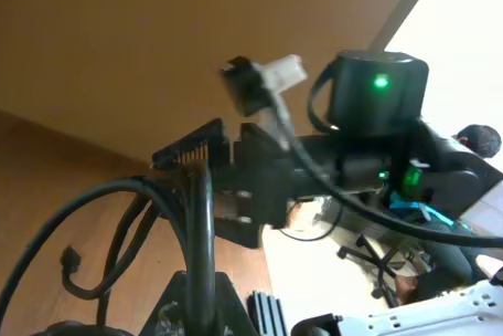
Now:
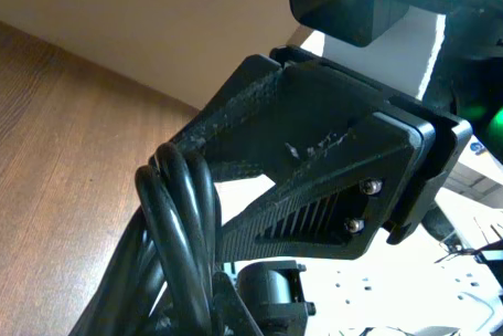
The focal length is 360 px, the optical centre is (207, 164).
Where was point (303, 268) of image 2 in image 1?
[340, 318]
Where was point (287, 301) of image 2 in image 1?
out of view
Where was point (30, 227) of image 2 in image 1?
[116, 301]
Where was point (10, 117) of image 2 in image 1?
[93, 214]
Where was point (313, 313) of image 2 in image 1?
out of view
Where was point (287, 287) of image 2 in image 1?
out of view
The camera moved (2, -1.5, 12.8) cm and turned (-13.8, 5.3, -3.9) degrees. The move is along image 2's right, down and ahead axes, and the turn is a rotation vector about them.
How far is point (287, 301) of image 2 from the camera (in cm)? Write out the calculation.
Match in image 1: out of view, so can't triangulate
Depth ≈ 35.7 cm
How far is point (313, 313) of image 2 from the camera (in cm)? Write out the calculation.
Match in image 1: out of view, so can't triangulate
Depth ≈ 34.9 cm
